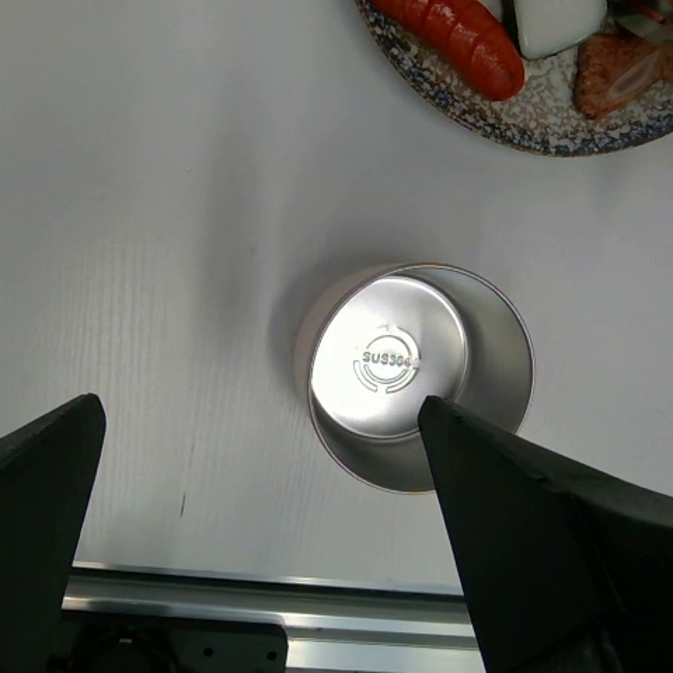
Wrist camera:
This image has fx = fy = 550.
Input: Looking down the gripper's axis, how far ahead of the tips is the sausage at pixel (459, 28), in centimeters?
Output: 21.2
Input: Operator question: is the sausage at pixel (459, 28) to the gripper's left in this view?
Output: no
